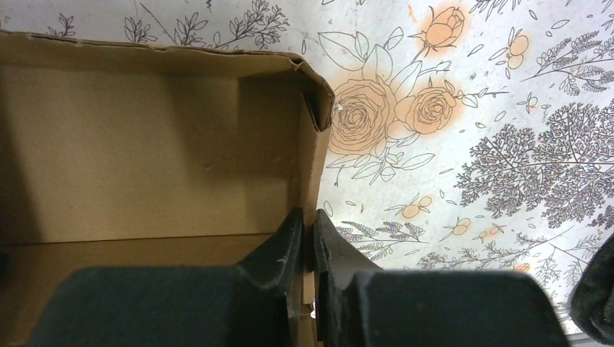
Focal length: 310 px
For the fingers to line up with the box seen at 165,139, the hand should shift 7 centimeters to the left.
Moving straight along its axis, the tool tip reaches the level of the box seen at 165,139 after 3 centimeters.
